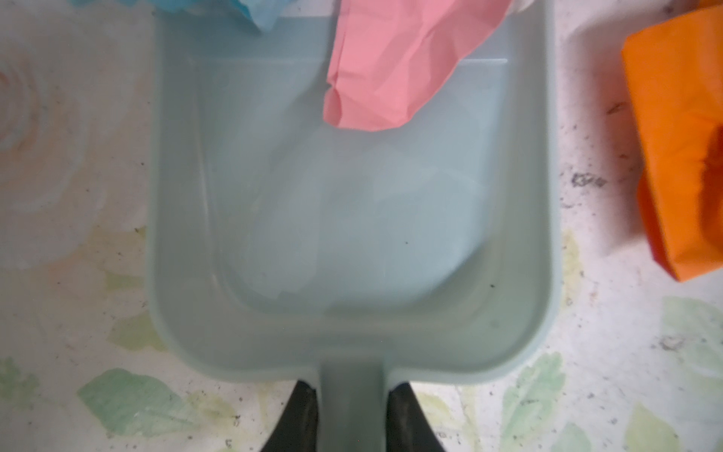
Depth check: which is nearer the camera, the spot at (123, 413) or the spot at (342, 70)?
Answer:
spot at (342, 70)
The spot at (369, 211): less than 20 cm from camera?
Answer:
Yes.
distance camera the spot at (626, 220)
I need it in centimetres. Round it.
Answer:
10
